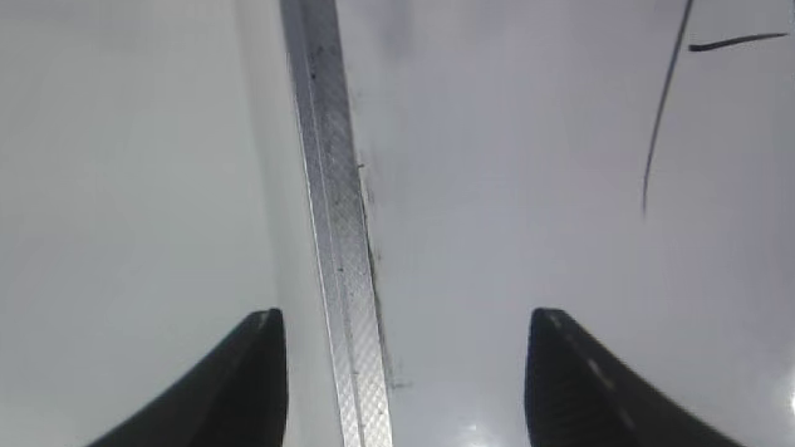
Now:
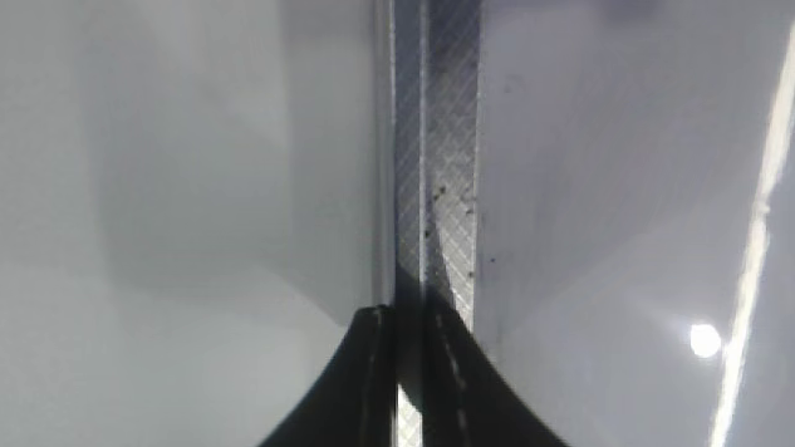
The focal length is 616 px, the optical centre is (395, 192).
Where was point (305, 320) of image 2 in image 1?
[252, 169]
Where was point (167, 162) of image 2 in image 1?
[160, 62]
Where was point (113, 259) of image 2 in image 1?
[131, 125]
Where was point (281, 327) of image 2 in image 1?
[237, 173]
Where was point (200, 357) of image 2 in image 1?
[186, 193]
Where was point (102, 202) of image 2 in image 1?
[123, 88]
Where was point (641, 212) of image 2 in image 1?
[474, 90]
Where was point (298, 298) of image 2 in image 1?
[246, 153]
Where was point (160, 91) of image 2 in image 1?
[153, 18]
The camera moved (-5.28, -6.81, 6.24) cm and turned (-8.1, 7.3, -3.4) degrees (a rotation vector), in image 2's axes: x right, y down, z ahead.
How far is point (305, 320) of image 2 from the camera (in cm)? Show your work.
Match in image 1: (252, 169)
Lens distortion: small
Without the rotation = (252, 169) rotated by (8.1, -7.3, 3.4) degrees = (167, 67)
Disparity in y = 67 - 320 = -253 px
Pixels from centre = 67 - 192 = -125 px
Depth = (focal length * move down - pixels from centre * move ahead) / disparity = (616 * (-6.81) - (-125) * 6.24) / (-253) = (-4194.96 - (-780)) / (-253) = -3414.96 / (-253) = 13.5 cm
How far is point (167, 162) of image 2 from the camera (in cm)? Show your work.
Match in image 1: (160, 62)
Lens distortion: small
Without the rotation = (160, 62) rotated by (8.1, -7.3, 3.4) degrees = (64, -62)
Disparity in y = -62 - 162 = -224 px
Pixels from centre = -62 - 192 = -254 px
Depth = (focal length * move down - pixels from centre * move ahead) / disparity = (616 * (-6.81) - (-254) * 6.24) / (-224) = (-4194.96 - (-1584.96)) / (-224) = -2610 / (-224) = 11.7 cm
